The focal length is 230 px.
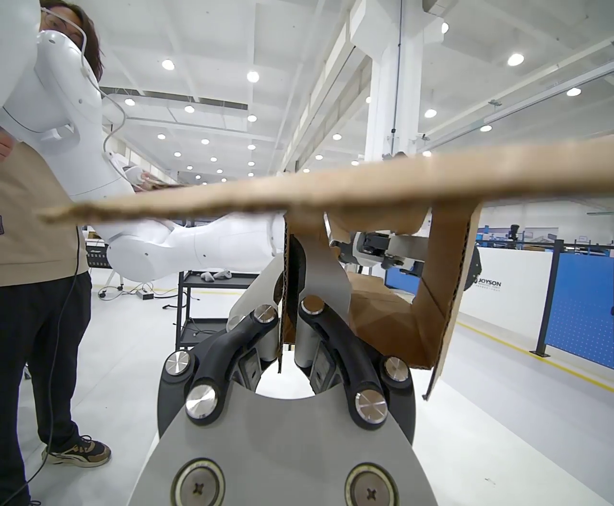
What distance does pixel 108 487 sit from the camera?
803 millimetres

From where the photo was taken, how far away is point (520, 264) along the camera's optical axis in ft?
7.66

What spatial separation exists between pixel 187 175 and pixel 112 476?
582.0 cm

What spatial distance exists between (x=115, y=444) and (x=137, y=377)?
0.51 meters

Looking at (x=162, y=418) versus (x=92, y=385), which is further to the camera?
(x=92, y=385)

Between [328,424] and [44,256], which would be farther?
[44,256]

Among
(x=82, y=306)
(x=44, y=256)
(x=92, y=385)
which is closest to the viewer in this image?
(x=44, y=256)

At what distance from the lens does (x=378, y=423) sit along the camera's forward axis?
0.179 ft

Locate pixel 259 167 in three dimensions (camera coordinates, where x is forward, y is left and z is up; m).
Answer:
(5.621, 0.676, 2.049)

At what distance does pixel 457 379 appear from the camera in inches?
66.72

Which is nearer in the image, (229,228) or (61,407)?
(229,228)

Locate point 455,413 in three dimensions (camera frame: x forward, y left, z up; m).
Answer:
(0.407, -0.327, -0.307)

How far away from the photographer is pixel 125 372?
148.8cm

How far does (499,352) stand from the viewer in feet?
6.90

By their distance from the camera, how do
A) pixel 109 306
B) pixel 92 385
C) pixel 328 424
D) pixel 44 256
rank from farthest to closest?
1. pixel 109 306
2. pixel 92 385
3. pixel 44 256
4. pixel 328 424

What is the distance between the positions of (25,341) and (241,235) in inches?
25.60

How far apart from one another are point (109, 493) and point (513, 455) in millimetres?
1234

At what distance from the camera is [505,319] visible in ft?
8.11

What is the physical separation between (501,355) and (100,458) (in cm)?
306.3

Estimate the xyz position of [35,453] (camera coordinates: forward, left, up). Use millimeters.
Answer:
(844, 996, -808)

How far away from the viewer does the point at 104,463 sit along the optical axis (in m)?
0.89

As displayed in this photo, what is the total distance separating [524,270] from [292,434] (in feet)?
11.37

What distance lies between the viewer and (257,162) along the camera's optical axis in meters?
5.54
